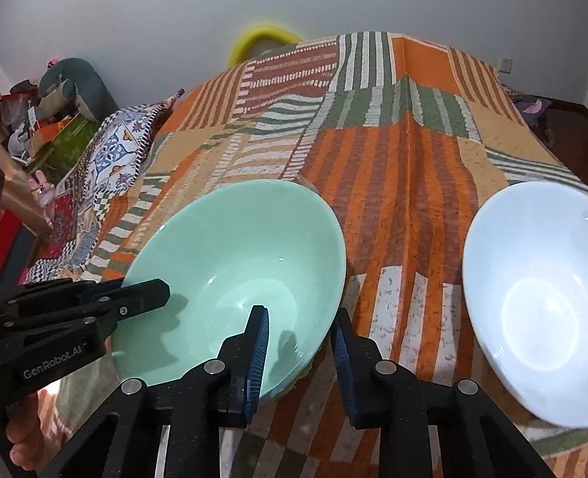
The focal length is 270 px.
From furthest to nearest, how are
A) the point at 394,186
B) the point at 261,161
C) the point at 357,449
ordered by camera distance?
1. the point at 261,161
2. the point at 394,186
3. the point at 357,449

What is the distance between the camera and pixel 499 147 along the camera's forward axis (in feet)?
0.787

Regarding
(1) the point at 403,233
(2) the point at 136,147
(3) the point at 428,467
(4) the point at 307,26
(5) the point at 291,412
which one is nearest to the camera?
(3) the point at 428,467

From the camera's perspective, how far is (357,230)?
0.189 metres

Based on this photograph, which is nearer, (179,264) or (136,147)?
(179,264)

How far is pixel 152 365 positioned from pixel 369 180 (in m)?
0.207

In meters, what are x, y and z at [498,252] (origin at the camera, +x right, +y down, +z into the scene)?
(0.128, 0.007, 0.138)

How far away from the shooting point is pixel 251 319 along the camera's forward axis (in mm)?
103

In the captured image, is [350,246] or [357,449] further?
[350,246]

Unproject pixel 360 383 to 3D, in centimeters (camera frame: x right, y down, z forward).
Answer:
(1.9, 4.2, 7.0)

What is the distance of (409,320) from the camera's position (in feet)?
0.469

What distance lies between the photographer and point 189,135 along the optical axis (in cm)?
47.7

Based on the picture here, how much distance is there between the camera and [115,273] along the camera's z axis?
267mm

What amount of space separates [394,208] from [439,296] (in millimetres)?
70

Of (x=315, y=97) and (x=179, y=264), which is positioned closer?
(x=179, y=264)

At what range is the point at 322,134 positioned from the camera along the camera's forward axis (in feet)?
0.977

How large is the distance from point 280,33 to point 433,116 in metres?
1.091

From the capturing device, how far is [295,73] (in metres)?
0.448

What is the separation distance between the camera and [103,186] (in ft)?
1.631

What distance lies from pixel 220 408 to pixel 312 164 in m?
0.238

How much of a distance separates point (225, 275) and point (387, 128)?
0.715 ft

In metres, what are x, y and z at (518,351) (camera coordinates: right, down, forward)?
(0.129, 0.063, 0.108)

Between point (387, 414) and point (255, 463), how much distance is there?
98mm
